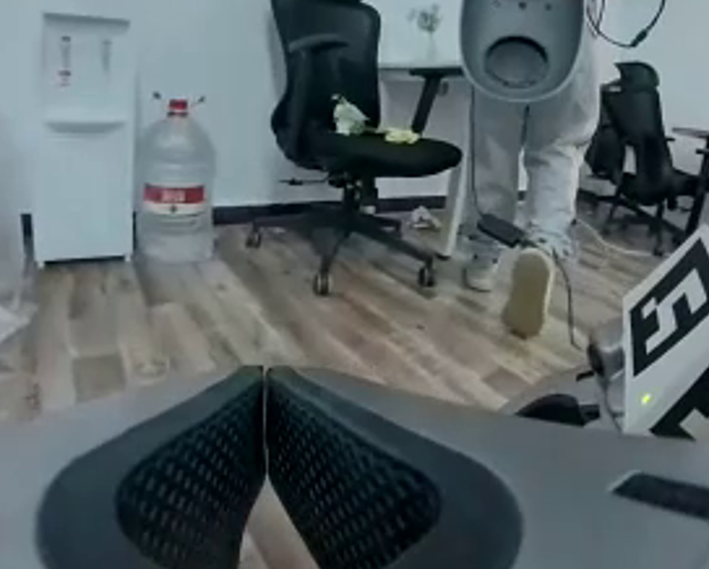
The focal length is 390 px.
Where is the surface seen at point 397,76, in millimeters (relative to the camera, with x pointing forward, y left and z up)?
(1563, -219, 874)

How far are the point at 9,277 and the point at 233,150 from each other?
0.906 metres

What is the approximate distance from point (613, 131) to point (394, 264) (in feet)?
6.261

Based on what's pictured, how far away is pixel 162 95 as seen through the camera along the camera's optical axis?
109.6 cm

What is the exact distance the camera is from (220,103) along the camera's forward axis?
1250 millimetres

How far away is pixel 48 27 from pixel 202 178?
0.627 meters

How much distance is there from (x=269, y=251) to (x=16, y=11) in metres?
1.152

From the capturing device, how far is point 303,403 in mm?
101

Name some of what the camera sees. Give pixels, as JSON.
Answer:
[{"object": "person", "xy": [551, 168]}]

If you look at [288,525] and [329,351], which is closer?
[288,525]

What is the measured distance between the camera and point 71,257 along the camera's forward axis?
3.120ft

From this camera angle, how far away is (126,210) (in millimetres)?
997

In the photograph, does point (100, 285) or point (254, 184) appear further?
point (254, 184)

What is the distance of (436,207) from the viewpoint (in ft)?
7.387

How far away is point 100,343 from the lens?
28.81 inches

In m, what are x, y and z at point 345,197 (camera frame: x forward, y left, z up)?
(1.358, 0.026, 0.300)

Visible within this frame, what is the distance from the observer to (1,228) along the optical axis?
68.7 centimetres

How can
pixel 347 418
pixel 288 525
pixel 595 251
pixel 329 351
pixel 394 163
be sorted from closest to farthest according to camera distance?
pixel 347 418, pixel 288 525, pixel 329 351, pixel 394 163, pixel 595 251
